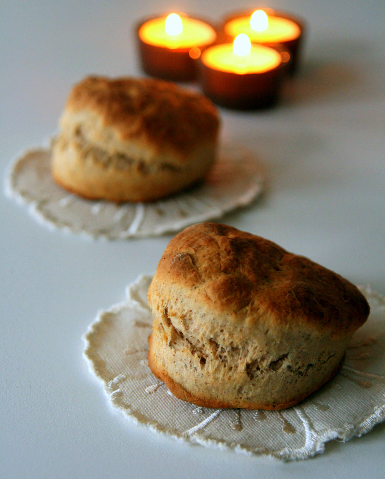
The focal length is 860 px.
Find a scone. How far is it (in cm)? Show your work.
Location: (248, 320)
Edge pixels: (150, 303), (349, 339)
Size in the image = √((349 - 150)² + (339 - 303)²) = 202 px
True size ≈ 6.4 cm
Distance = focal length × true size / size in the image = 860 × 6.4 / 202 = 27.2 cm
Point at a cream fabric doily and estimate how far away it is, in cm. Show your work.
Location: (135, 217)
Edge pixels: (9, 196), (259, 194)
Size in the image = √((259 - 9)² + (196 - 194)²) = 250 px
True size ≈ 10.8 cm
Distance = focal length × true size / size in the image = 860 × 10.8 / 250 = 37.2 cm
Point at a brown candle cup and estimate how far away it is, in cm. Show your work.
Location: (242, 87)
Edge pixels: (201, 85), (280, 89)
Size in the image = √((280 - 201)² + (89 - 85)²) = 79 px
True size ≈ 4.1 cm
Distance = focal length × true size / size in the image = 860 × 4.1 / 79 = 44.6 cm
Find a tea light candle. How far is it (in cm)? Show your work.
Location: (241, 74)
Edge pixels: (201, 68), (280, 79)
Size in the image = √((280 - 201)² + (79 - 68)²) = 80 px
True size ≈ 4.2 cm
Distance = focal length × true size / size in the image = 860 × 4.2 / 80 = 45.1 cm
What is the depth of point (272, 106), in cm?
46.2
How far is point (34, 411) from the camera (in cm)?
27.7
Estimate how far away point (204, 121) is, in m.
0.37
